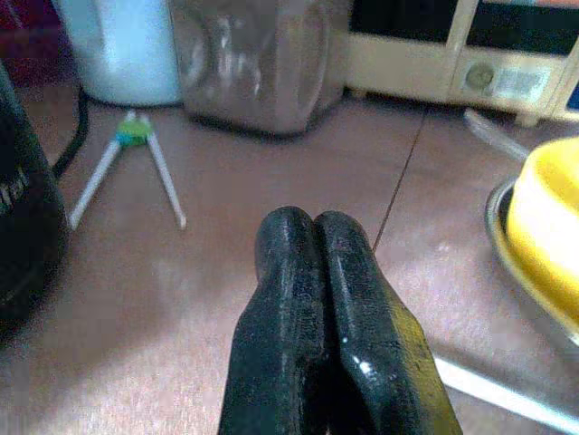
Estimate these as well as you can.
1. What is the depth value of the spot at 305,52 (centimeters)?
about 24.0 cm
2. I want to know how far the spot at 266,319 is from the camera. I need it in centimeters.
about 6.1 cm
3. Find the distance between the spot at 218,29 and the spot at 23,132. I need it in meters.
about 0.146 m
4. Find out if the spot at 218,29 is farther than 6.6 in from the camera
yes
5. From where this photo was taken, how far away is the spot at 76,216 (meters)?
about 0.197 m
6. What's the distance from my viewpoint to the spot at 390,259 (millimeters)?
about 182 mm
